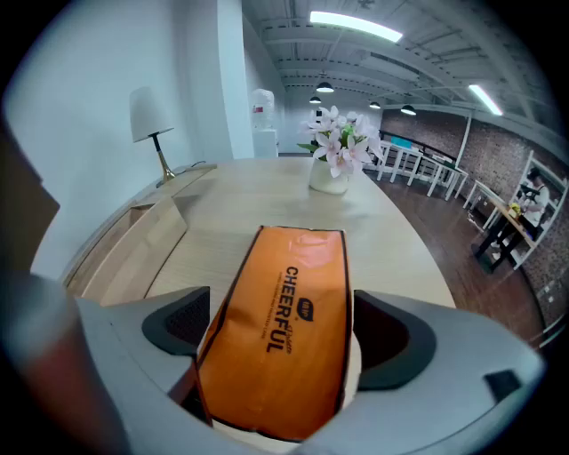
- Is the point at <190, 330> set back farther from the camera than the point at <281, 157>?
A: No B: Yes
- A
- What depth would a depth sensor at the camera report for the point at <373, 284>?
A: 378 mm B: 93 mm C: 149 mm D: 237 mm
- C
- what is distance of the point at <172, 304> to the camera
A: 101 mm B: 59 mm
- B
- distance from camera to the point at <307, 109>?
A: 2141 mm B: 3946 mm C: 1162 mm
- B
